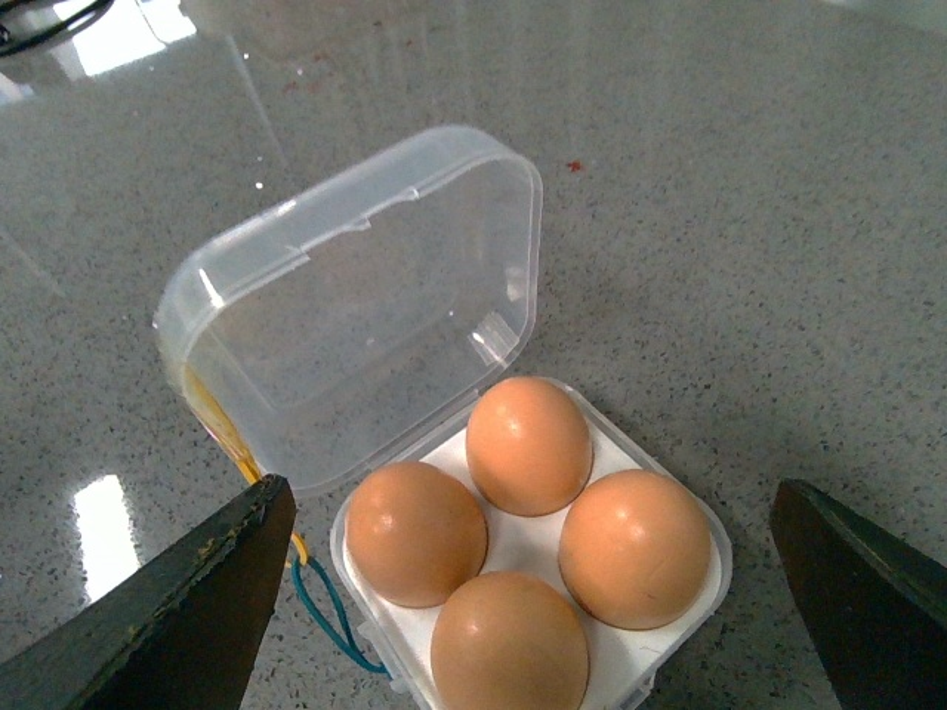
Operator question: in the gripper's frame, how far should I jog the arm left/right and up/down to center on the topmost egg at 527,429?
right by 0.8 centimeters, down by 3.9 centimeters

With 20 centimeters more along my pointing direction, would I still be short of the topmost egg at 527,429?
no

